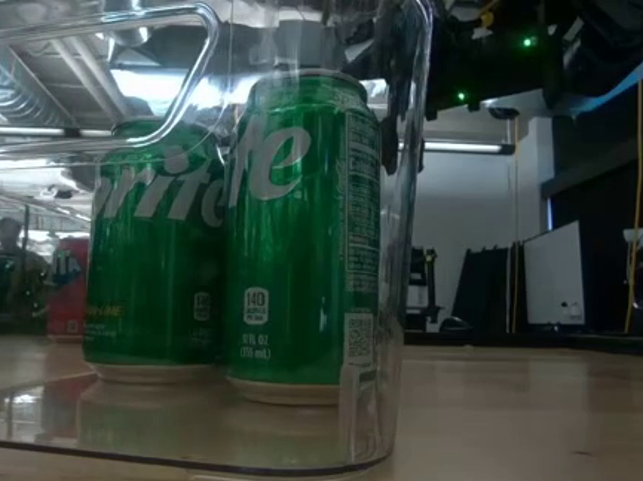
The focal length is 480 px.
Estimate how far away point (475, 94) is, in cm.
44.4
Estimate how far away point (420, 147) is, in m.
0.46
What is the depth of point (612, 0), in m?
0.38
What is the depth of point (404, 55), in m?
0.41
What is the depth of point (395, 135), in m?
0.43
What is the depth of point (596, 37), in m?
0.40
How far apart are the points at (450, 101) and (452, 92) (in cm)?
1.1
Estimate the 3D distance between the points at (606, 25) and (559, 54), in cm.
3.6
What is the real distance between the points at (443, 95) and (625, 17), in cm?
14.3
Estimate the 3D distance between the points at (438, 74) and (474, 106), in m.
0.06
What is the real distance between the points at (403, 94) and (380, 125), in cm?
6.4
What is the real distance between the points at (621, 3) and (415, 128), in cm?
17.9
